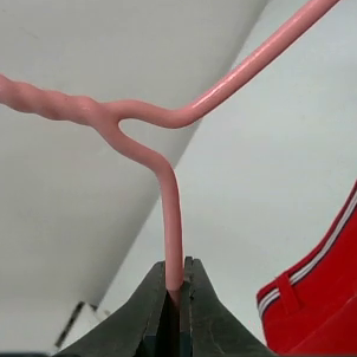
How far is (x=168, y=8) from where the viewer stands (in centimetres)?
74.3

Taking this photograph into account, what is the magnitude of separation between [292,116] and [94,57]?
1.045 feet

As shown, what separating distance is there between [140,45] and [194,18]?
0.100 metres

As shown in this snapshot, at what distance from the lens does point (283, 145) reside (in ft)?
1.880

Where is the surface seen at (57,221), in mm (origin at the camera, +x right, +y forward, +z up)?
(-193, 751, -70)

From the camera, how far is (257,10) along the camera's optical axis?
0.796 m

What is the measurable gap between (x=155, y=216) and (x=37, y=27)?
33.3cm

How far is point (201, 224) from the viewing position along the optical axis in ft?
2.113

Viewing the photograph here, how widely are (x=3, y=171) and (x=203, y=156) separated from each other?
30.1 centimetres

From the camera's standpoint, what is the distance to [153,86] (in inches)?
30.00

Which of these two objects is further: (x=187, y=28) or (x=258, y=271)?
(x=187, y=28)

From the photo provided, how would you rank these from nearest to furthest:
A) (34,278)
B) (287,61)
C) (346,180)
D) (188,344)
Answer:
1. (188,344)
2. (346,180)
3. (287,61)
4. (34,278)

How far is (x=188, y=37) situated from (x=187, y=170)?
214 mm

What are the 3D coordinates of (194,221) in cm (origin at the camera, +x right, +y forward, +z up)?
(2.3, 66.1, -6.2)

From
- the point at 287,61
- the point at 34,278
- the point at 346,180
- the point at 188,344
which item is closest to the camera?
the point at 188,344

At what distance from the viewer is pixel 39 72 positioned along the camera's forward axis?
0.698 m

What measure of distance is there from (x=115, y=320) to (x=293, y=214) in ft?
1.404

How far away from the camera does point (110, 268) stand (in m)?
0.800

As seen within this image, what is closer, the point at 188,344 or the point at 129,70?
the point at 188,344

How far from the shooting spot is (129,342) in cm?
8.3

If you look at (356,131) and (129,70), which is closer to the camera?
(356,131)

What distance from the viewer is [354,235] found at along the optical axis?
1.346 feet

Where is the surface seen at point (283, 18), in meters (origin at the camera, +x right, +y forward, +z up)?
(0.162, 0.730, 0.246)
